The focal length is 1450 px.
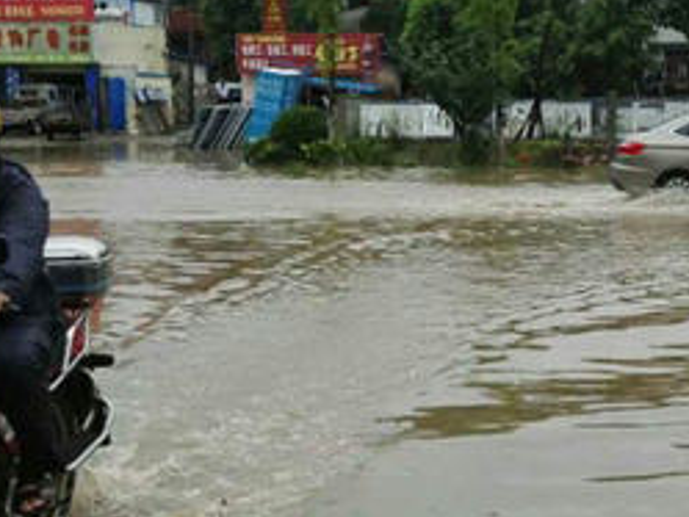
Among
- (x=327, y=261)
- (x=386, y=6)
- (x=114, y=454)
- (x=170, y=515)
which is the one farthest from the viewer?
(x=386, y=6)

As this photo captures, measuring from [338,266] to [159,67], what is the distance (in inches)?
1620

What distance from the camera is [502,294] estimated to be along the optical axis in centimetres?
1135

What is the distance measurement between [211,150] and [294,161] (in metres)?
5.94

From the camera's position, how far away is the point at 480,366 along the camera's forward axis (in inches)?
331

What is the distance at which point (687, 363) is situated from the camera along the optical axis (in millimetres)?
8242

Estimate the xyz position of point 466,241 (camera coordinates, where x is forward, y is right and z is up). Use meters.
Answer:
(15.46, 1.30, 0.18)

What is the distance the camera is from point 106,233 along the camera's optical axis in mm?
16537

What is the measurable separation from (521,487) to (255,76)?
36.3 metres

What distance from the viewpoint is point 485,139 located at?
107 feet

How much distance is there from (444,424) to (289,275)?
19.5 ft

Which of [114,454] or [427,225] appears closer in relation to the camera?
[114,454]

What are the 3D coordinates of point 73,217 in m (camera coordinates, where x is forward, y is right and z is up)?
(18.47, -3.39, 0.52)

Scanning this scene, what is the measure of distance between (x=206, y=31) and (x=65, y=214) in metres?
45.6

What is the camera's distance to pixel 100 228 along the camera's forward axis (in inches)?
674

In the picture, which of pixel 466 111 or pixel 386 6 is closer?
pixel 466 111

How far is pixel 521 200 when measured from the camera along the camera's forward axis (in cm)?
2153

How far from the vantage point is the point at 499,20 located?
33458 millimetres

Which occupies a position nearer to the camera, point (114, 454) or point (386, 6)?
point (114, 454)

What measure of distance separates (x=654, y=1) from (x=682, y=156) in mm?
28701

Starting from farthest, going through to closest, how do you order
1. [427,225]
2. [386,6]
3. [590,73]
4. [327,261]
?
[386,6] > [590,73] > [427,225] > [327,261]

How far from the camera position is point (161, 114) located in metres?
53.0

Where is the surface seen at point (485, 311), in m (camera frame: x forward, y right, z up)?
(10.50, 1.03, -0.38)
